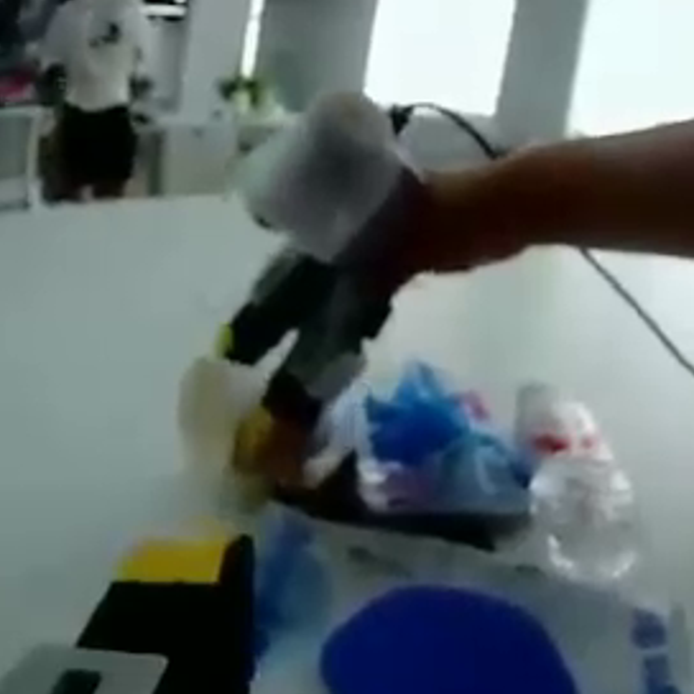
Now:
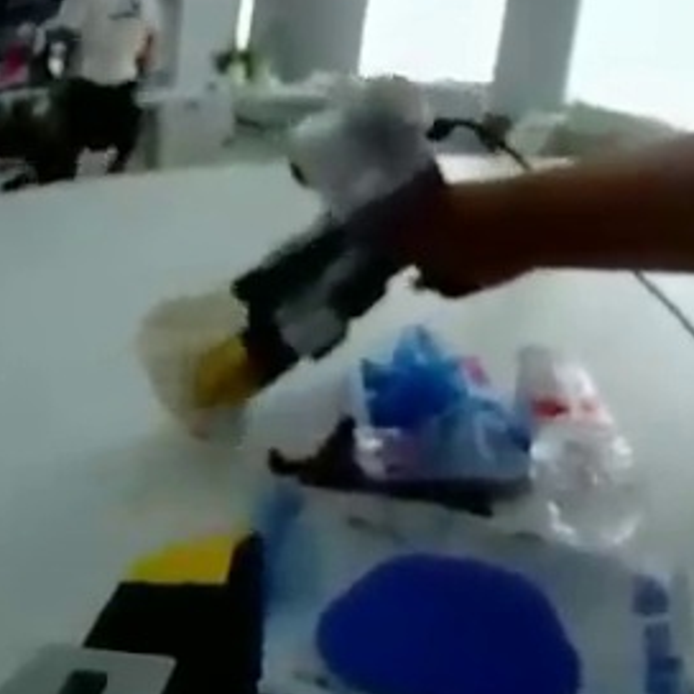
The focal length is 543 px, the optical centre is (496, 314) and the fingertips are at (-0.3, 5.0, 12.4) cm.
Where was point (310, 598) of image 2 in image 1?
[313, 626]
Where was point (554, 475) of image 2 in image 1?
[555, 510]
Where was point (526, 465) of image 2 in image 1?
[527, 500]
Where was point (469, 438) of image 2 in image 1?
[470, 473]
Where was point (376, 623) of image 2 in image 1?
[379, 652]
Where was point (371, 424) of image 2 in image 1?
[374, 458]
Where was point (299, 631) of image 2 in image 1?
[303, 658]
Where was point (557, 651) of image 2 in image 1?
[556, 681]
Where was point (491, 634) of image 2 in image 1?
[491, 664]
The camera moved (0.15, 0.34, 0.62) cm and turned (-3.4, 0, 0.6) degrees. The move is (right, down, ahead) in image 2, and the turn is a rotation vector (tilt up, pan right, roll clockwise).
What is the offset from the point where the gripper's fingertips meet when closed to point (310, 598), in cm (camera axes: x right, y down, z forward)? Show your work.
Same point in image 1: (313, 626)
Lens distortion: too large to triangulate
Depth by eye ≈ 20.5 cm
Right of the camera ≈ -8.2 cm
Down from the camera ≈ 12.5 cm
Offset = (right, down, depth) − fingertips = (-8.2, 12.5, 20.5) − (-0.3, 5.0, 12.4) = (-7.9, 7.5, 8.1) cm
Between the fingers? no
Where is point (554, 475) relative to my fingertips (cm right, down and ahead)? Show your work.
Same point in image 1: (555, 510)
Lens distortion: small
With the camera's turn undone = (555, 510) rotated by (3.4, 0, -0.6) degrees = (556, 474)
Parallax in x = 556 − 554 = 2 px, too small to triangulate
Depth by eye ≈ 29.0 cm
Right of the camera ≈ 3.2 cm
Down from the camera ≈ 8.9 cm
Offset = (right, down, depth) − fingertips = (3.2, 8.9, 29.0) − (-0.3, 5.0, 12.4) = (3.5, 3.9, 16.6) cm
Between the fingers? no
